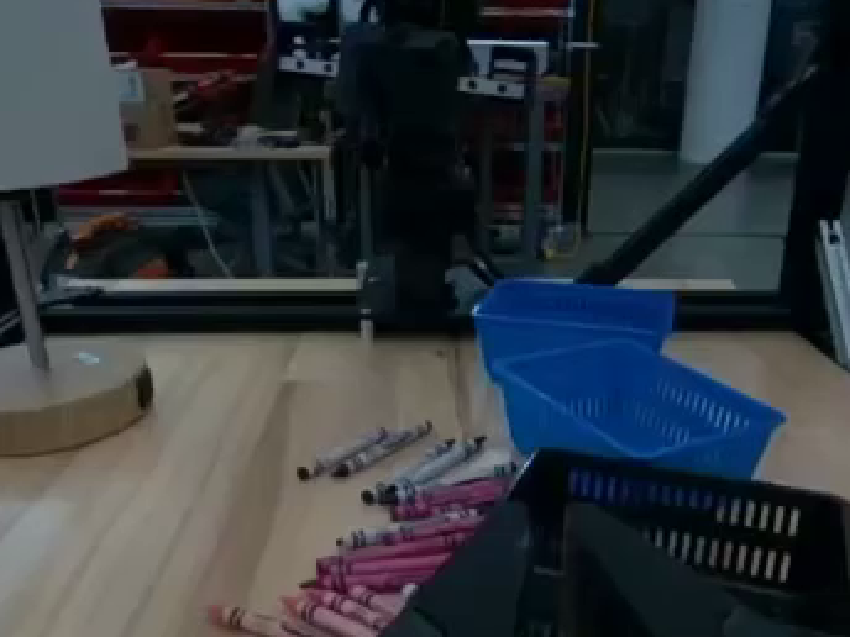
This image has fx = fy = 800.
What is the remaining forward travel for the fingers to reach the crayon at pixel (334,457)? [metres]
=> Around 0.379 m to go.
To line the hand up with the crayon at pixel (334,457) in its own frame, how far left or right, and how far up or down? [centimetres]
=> It's 10.5 cm left and 15.5 cm down.
